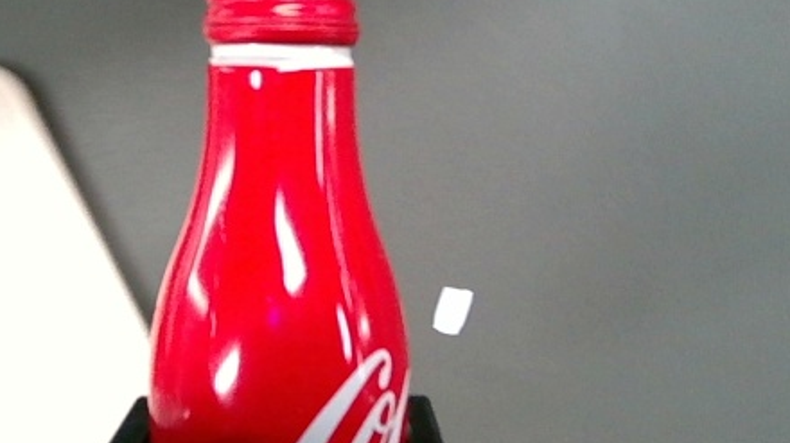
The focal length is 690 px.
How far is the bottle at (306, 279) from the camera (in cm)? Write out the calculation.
Actual span ≈ 4.0 cm
Opposite edges: (166, 279), (392, 279)
Span in the image = 392 - 166 = 226 px
Depth = focal length × actual span / span in the image = 690 × 4.0 / 226 = 12.2 cm
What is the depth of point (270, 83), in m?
0.111
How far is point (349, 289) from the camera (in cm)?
11.5
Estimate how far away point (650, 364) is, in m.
0.441
